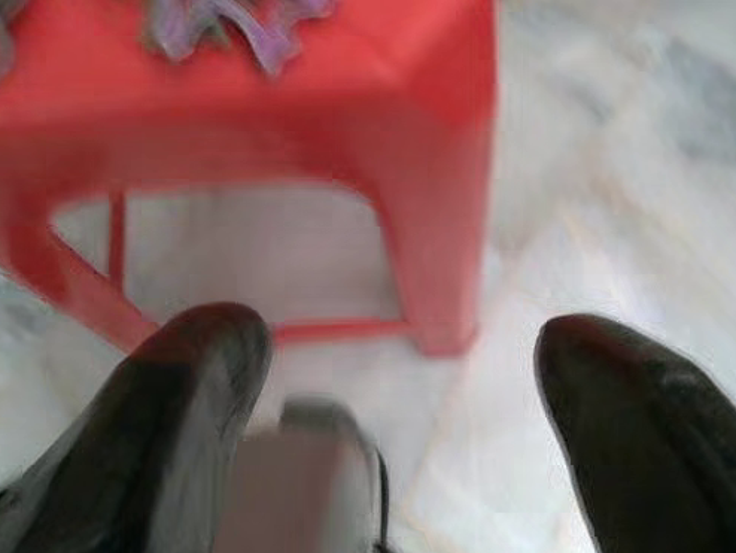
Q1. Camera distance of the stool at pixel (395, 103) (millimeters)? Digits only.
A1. 193

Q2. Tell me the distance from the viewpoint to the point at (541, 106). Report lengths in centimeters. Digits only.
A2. 64.1

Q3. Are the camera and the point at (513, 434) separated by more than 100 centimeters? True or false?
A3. false

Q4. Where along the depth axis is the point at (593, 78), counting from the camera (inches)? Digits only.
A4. 25.4

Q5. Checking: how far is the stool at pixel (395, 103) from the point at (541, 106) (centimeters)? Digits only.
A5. 49.9

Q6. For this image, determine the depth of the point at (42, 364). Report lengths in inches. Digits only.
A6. 24.1

